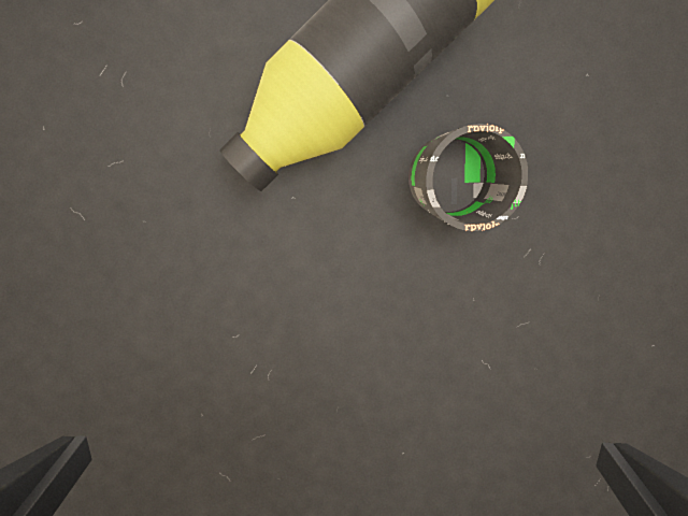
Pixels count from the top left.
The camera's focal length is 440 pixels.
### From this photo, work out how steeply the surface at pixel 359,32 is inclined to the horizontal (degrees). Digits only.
10

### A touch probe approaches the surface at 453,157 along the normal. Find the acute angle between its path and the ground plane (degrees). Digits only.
90

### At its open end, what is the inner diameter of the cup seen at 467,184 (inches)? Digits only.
1.9

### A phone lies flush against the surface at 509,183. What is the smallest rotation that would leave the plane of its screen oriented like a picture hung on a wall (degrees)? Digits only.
3

